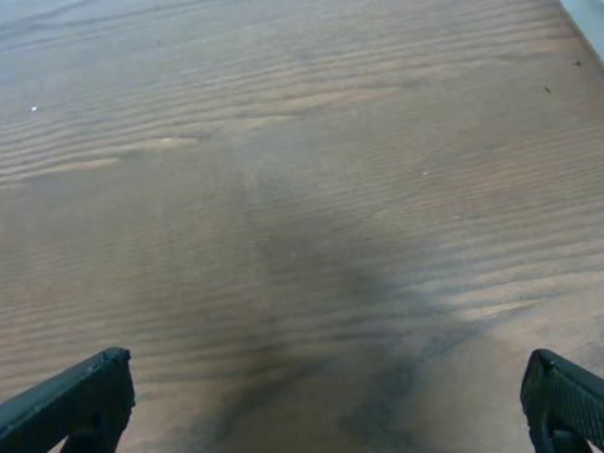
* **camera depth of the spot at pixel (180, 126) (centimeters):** 32.4
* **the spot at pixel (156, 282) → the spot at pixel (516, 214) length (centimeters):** 21.6
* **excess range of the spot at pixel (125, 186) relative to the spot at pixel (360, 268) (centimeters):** 6.8
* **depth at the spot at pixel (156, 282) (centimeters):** 24.9
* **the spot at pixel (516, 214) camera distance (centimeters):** 23.1
